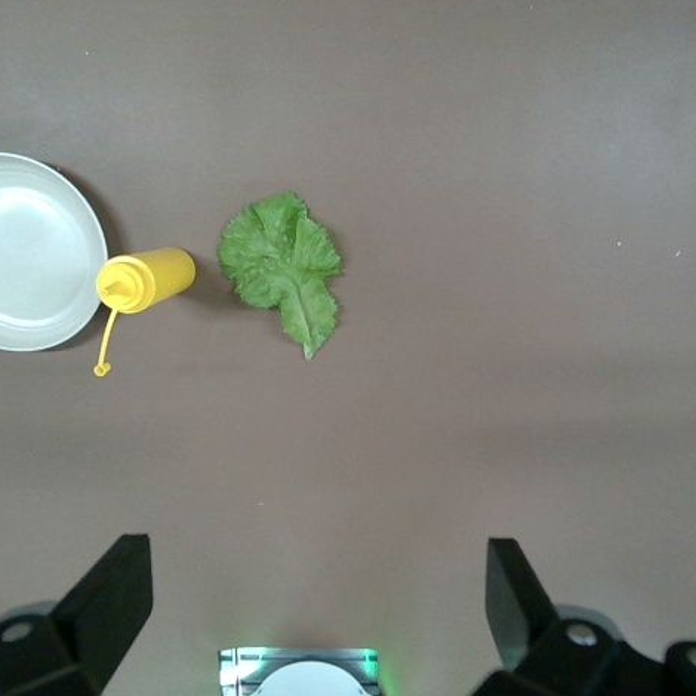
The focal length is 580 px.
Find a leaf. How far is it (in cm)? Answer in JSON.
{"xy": [277, 255], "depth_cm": 58.4}
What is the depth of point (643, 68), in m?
0.563
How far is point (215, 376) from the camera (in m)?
0.628
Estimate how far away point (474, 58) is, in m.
0.559
